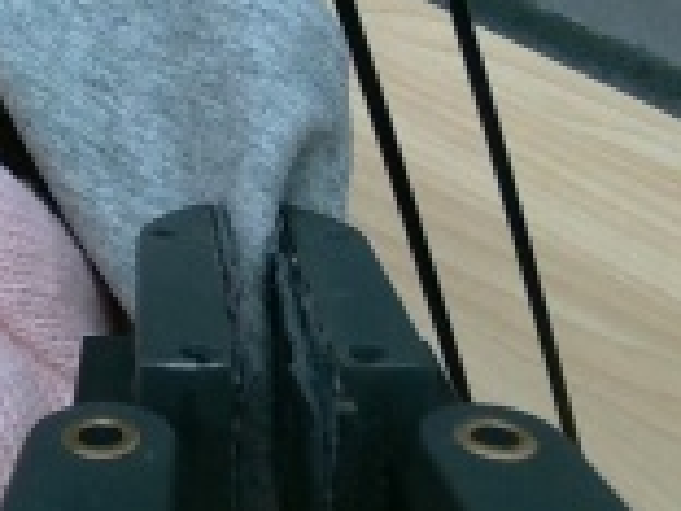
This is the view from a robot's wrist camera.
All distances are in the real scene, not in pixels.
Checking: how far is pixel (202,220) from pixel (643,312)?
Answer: roughly 0.246 metres
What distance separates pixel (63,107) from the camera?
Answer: roughly 0.104 metres
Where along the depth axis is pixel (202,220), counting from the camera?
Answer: roughly 0.103 metres
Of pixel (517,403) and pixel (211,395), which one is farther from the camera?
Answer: pixel (517,403)
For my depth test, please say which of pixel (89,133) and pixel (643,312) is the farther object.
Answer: pixel (643,312)
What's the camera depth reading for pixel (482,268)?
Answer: roughly 0.327 metres
